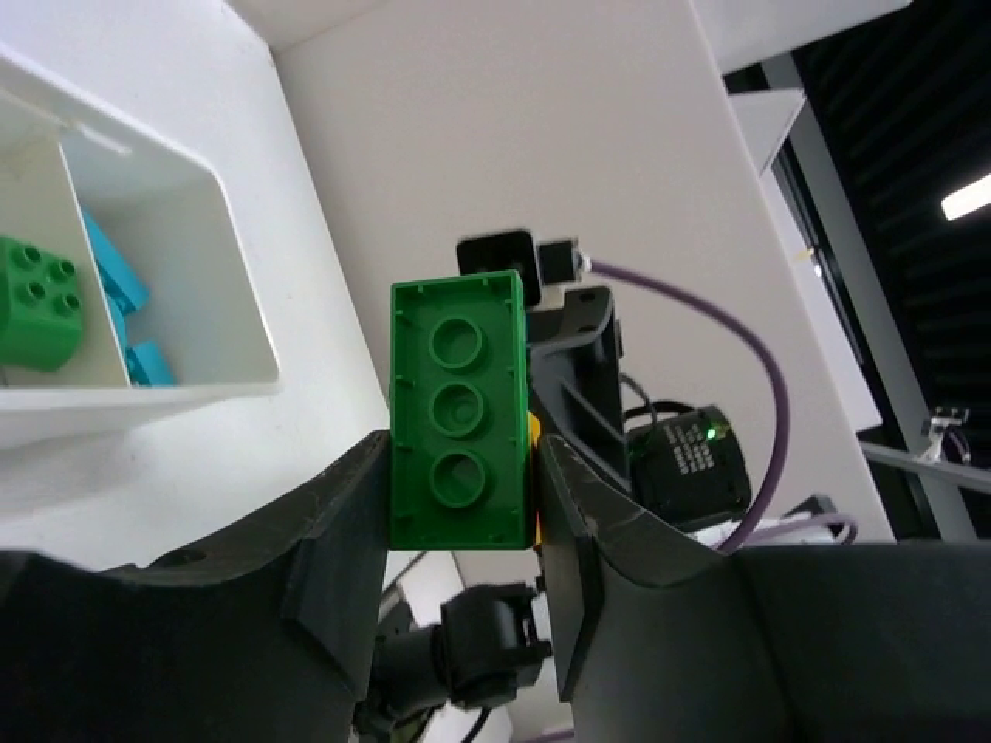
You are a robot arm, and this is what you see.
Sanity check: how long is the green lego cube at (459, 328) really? 6.4 centimetres.
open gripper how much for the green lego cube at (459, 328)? 3.3 centimetres.
